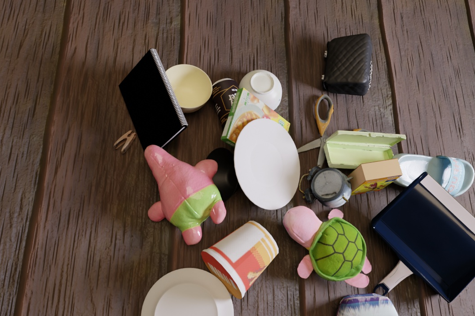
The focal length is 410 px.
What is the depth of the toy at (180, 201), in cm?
89.6
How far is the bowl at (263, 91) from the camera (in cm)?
103.1
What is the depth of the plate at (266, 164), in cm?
93.7
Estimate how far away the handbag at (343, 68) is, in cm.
109.2
